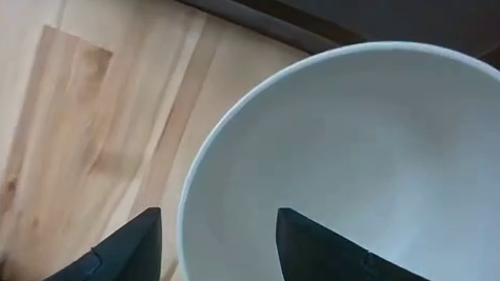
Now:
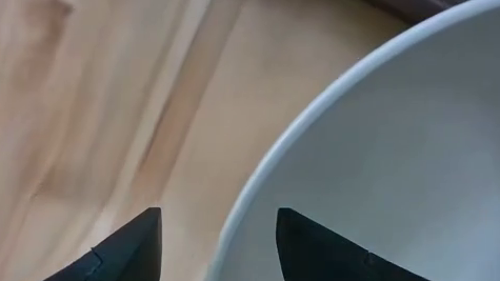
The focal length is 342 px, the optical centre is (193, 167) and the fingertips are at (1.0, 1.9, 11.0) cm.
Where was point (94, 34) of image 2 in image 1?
[125, 68]
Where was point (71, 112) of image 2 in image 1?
[112, 115]
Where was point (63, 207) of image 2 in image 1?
[108, 177]
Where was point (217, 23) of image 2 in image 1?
[201, 59]
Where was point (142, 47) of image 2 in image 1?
[155, 75]
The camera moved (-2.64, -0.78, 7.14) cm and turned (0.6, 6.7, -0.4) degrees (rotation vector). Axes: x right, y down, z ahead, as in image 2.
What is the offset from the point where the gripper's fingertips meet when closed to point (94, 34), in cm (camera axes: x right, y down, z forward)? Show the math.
Same point in image 1: (125, 68)
Lens distortion: small
Corrected for the turn = (125, 68) rotated by (-0.6, -6.7, 0.4) degrees = (83, 68)
Disparity in y = 68 - 34 = 34 px
Pixels from centre = 68 - 167 = -99 px
Depth = (focal length * move down - pixels from centre * move ahead) / disparity = (342 * (-0.78) - (-99) * 7.14) / 34 = (-266.76 - (-706.86)) / 34 = 440.1 / 34 = 12.9 cm
Right of the camera = (x - centre x) * depth / focal length = (94 - 193) * 12.9 / 342 = -3.7 cm
Down from the camera = (y - centre y) * depth / focal length = (34 - 167) * 12.9 / 342 = -5.0 cm
Offset = (right, down, depth) - fingertips = (-3.7, -5.0, 12.9) - (1.0, 1.9, 11.0) = (-4.7, -6.9, 1.9) cm
Would closing now pinch that exact spot? no
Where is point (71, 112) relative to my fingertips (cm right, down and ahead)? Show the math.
Same point in image 1: (112, 115)
Lens distortion: small
Corrected for the turn = (112, 115) rotated by (-0.6, -6.7, 0.4) degrees = (69, 116)
Disparity in y = 116 - 112 = 4 px, too small to triangulate
Depth ~ 12.9 cm
Right of the camera = (x - centre x) * depth / focal length = (71 - 193) * 12.9 / 342 = -4.6 cm
Down from the camera = (y - centre y) * depth / focal length = (112 - 167) * 12.9 / 342 = -2.1 cm
Offset = (right, down, depth) - fingertips = (-4.6, -2.1, 12.9) - (1.0, 1.9, 11.0) = (-5.6, -4.0, 1.9) cm
Would closing now pinch that exact spot? no
